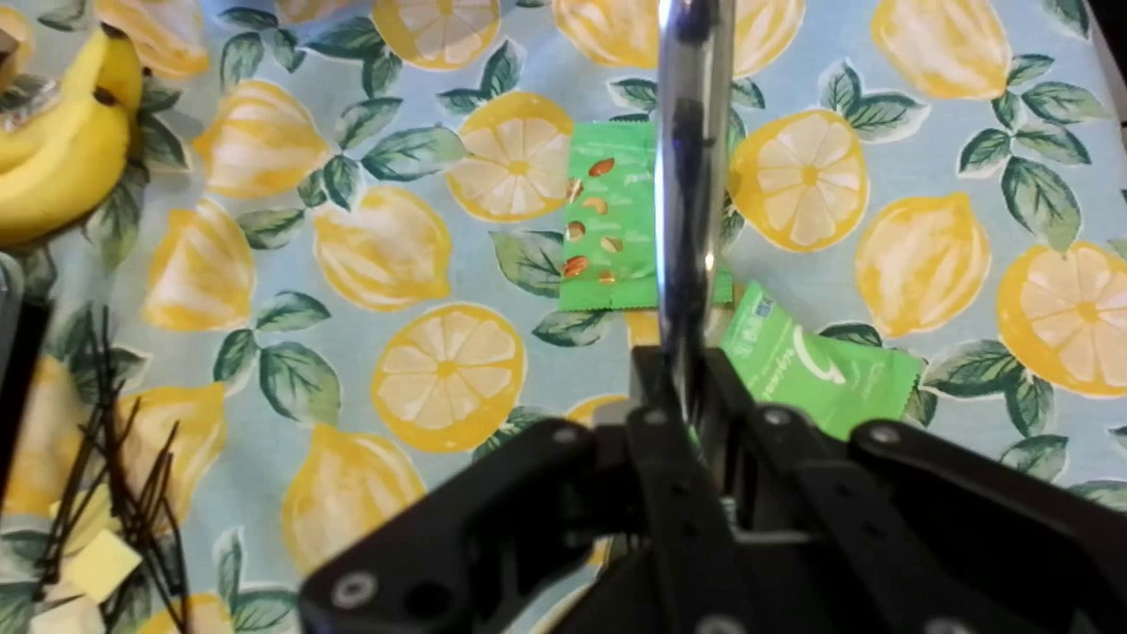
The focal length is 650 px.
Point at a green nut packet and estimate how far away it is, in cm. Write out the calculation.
Location: (847, 381)
Endpoints: (728, 329), (904, 410)
Apparent span = sqrt((904 - 728)^2 + (410 - 329)^2) = 194 px
Real span: about 9.0 cm
Depth = focal length * real span / apparent span = 650 * 9.0 / 194 = 30.2 cm
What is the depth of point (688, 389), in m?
0.17
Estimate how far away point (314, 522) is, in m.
0.31
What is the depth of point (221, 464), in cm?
32.1
